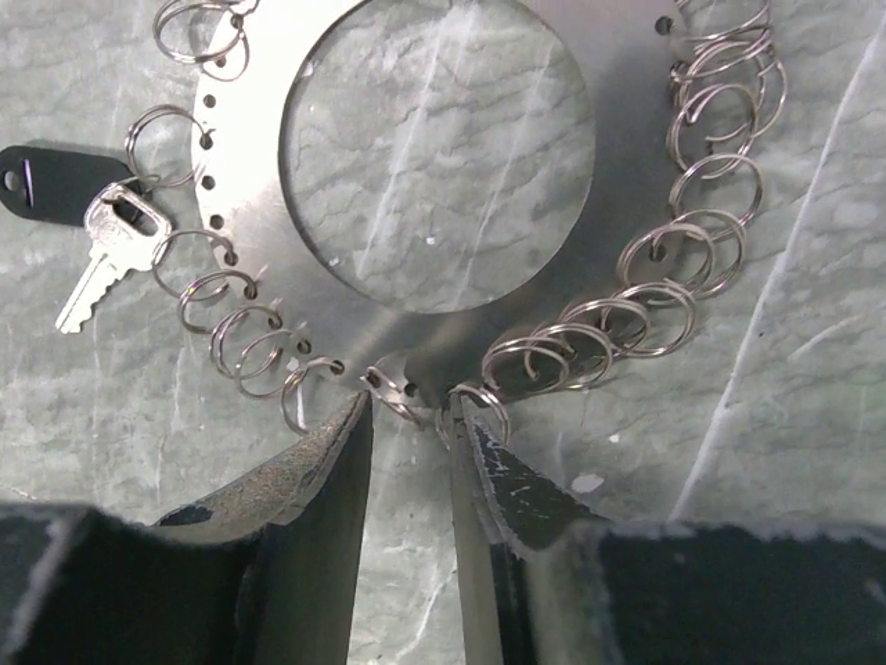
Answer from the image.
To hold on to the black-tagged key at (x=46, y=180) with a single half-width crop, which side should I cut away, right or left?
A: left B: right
B
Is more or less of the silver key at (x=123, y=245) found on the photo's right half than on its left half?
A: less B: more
A
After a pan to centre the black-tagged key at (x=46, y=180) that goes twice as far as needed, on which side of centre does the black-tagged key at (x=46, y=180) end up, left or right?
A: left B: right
B
